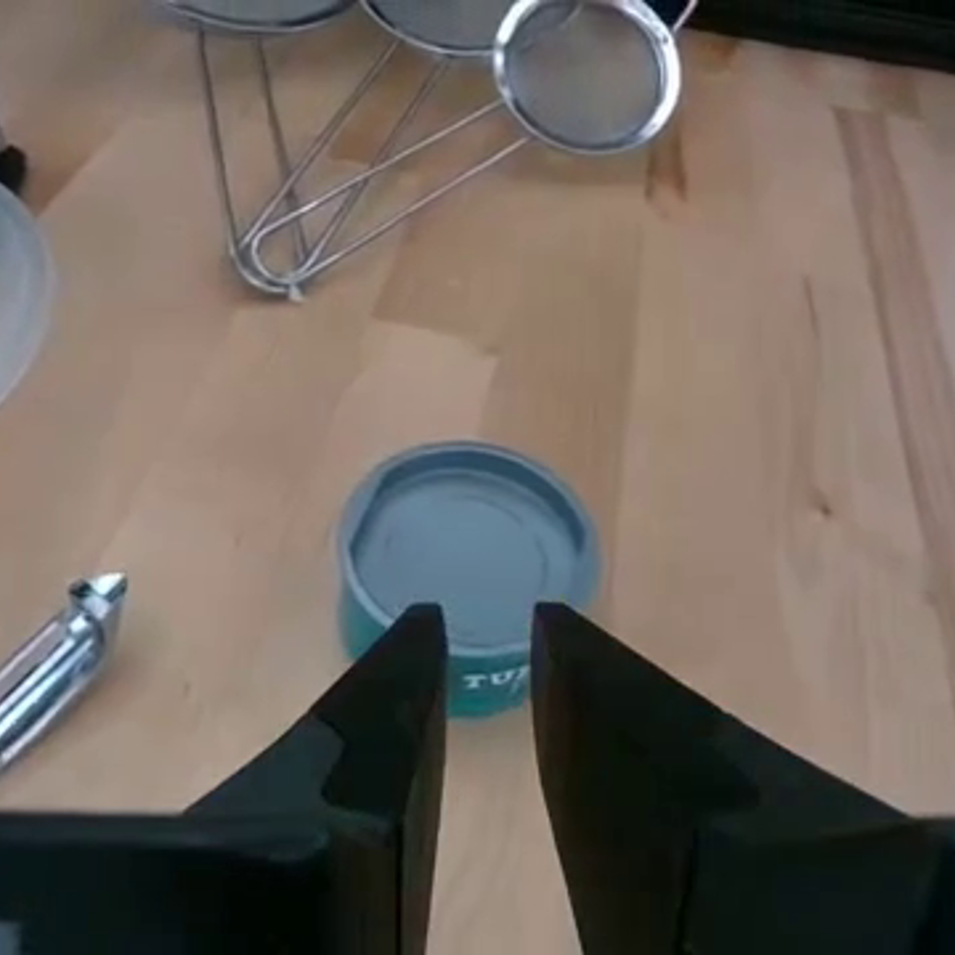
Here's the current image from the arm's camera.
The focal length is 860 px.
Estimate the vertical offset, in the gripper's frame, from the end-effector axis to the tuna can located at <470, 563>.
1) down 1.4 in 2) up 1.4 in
1
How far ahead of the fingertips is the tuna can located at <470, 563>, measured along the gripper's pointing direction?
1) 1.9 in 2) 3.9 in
2
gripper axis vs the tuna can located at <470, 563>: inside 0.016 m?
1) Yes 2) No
2
